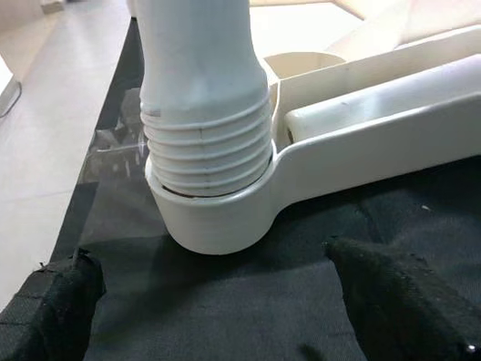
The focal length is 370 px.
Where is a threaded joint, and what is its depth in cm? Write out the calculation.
Location: (209, 150)
Edge pixels: (140, 100), (269, 93)
Size in the image = √((269 - 140)² + (100 - 93)²) = 129 px
Real size ≈ 5.8 cm
Distance from the camera = focal length × real size / size in the image = 370 × 5.8 / 129 = 16.6 cm
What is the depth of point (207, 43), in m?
0.14
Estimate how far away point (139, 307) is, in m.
0.22
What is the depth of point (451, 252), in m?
0.20
